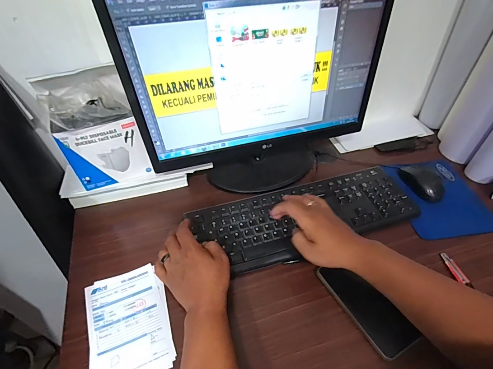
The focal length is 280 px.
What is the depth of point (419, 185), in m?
0.59
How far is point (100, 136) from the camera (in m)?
0.46
